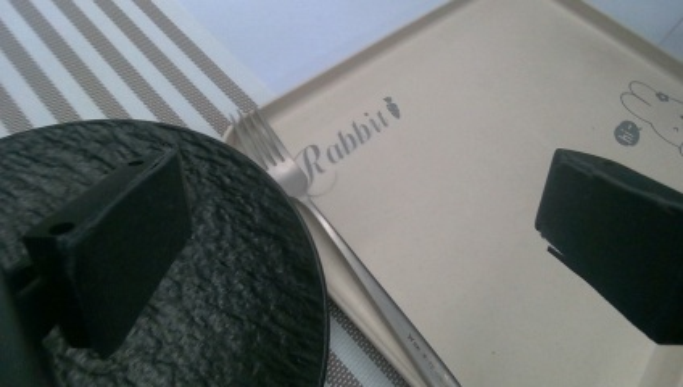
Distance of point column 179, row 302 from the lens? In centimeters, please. That's 15.8 centimeters.
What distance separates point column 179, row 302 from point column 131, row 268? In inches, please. Close to 4.1 inches.
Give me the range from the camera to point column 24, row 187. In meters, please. It's roughly 0.168 meters from the lens.
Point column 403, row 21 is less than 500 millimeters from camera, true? Yes.
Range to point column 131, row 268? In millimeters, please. That's 66 millimeters.
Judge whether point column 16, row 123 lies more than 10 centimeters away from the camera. Yes.
